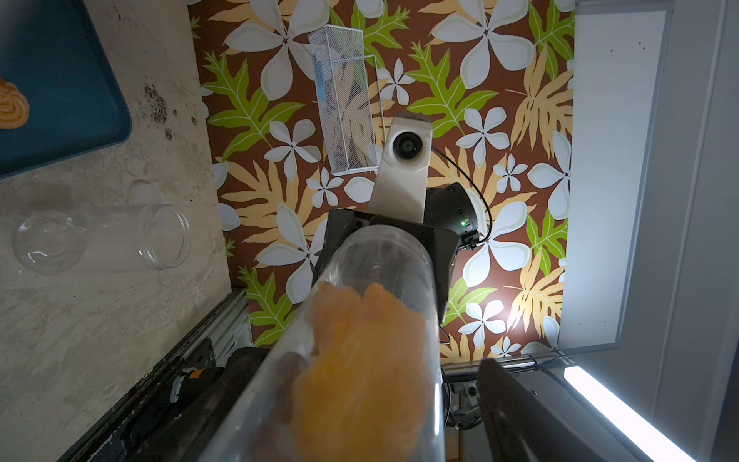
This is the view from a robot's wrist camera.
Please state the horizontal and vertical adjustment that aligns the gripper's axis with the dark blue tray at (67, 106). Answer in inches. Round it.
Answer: 13 in to the left; 3 in up.
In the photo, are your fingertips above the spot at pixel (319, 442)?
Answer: Yes.
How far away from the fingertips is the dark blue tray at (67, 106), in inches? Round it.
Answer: 16 in.
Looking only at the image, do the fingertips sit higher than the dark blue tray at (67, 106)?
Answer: No.
